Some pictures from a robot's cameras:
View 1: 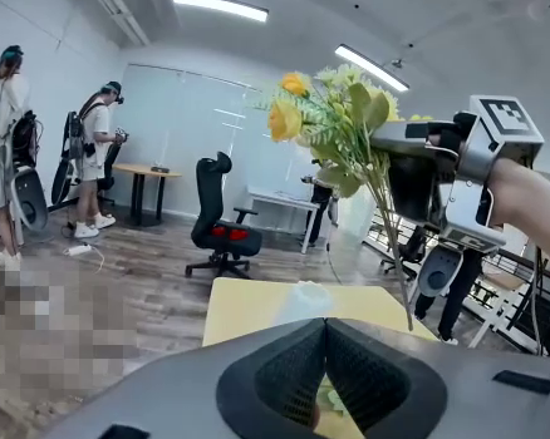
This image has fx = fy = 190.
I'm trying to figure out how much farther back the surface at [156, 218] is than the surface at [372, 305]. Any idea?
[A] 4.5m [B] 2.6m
B
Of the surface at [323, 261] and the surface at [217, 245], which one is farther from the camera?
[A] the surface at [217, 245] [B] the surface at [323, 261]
B
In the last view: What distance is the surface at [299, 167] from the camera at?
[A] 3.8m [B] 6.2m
A
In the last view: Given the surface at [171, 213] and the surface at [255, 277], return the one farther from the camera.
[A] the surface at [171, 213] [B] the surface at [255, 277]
A
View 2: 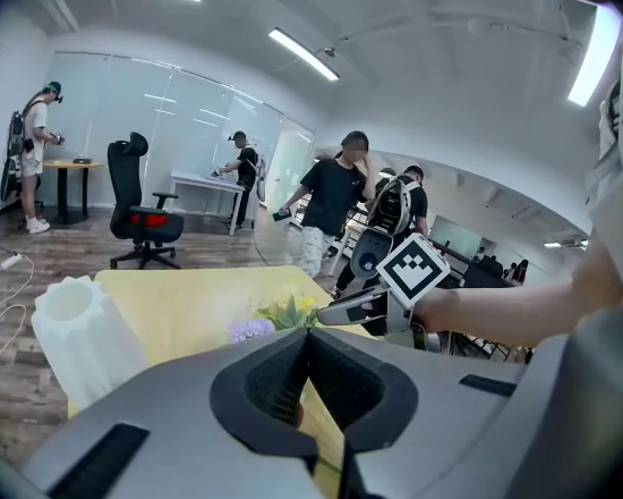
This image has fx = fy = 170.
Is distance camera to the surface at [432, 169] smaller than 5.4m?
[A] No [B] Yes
B
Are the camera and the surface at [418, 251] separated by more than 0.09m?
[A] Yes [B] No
A
